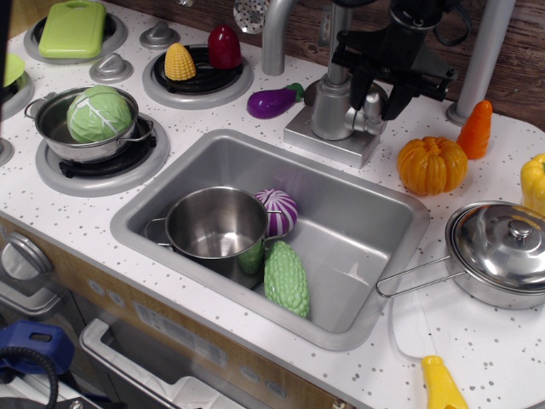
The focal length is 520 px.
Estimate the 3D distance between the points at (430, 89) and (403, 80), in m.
0.024
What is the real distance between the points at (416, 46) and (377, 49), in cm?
3.7
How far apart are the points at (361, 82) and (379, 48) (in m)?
0.032
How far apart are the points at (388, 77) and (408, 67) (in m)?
0.027
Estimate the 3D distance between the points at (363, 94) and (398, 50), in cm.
5.7
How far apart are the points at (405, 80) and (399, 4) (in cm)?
7.2
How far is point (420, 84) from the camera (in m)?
0.432
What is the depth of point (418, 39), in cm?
39.6
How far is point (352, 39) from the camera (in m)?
0.432
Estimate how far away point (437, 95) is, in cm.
43.8
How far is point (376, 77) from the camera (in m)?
0.449
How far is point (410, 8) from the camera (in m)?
0.379
